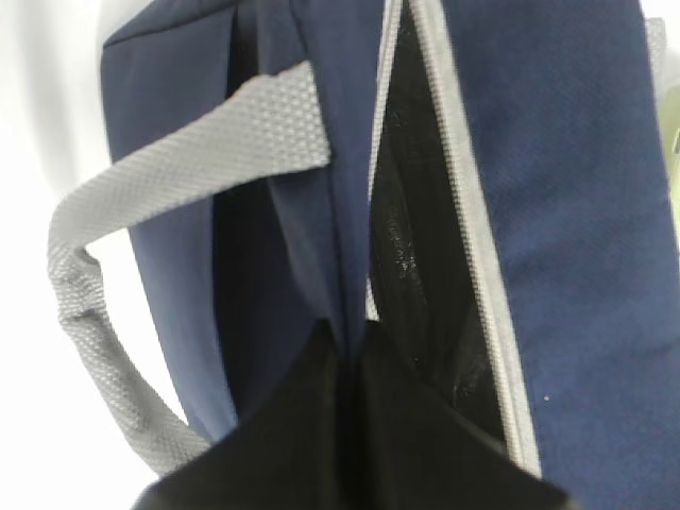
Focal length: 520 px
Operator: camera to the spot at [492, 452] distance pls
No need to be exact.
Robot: 7 cm.
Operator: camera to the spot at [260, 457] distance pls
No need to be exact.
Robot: 6 cm.
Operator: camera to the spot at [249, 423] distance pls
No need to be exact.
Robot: 7 cm.
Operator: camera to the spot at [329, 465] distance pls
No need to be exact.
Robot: 6 cm.
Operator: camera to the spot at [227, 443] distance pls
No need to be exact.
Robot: 7 cm.
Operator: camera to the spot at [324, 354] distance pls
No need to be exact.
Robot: 10 cm.
